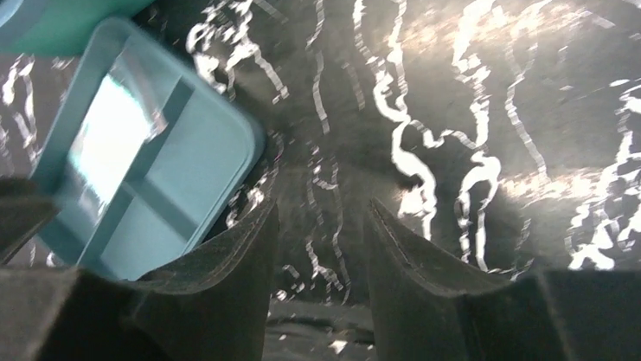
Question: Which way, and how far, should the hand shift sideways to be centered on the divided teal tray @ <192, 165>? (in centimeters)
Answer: 10.1 centimeters left.

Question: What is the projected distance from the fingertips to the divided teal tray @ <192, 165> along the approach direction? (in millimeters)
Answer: Close to 106 millimeters.

